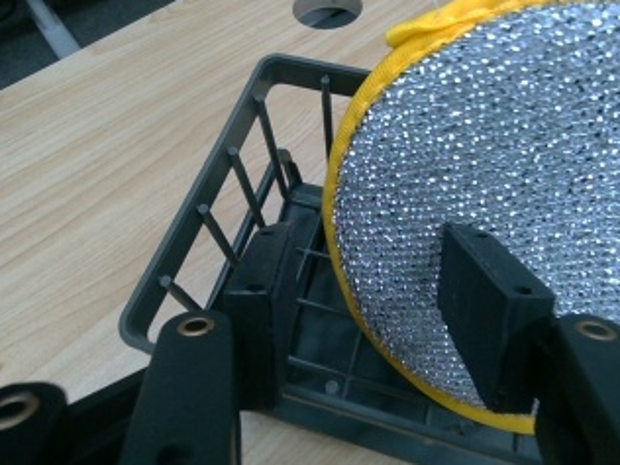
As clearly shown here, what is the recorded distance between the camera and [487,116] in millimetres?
99

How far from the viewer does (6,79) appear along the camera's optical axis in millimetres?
1250

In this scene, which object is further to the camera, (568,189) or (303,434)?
(303,434)

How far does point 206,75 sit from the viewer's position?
0.895 feet

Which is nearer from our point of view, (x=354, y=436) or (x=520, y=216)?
(x=520, y=216)

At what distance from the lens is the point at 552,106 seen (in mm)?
97

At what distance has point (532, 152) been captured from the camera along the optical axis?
0.330 feet

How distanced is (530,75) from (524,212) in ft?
0.11

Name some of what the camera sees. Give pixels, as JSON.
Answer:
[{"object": "black wire rack", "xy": [236, 242]}]

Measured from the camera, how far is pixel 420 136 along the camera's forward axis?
10.2 centimetres

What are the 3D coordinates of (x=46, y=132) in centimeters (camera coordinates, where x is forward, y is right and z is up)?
(26.0, -15.9, 6.0)

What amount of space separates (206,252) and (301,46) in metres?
0.15

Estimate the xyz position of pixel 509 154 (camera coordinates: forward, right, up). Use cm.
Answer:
(10.2, 4.9, 1.9)

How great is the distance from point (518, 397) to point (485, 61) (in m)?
0.07

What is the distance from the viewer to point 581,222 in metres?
0.10

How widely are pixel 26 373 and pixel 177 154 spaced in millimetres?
130

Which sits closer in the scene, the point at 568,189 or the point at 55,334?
the point at 568,189

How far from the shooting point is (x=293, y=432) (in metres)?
0.17
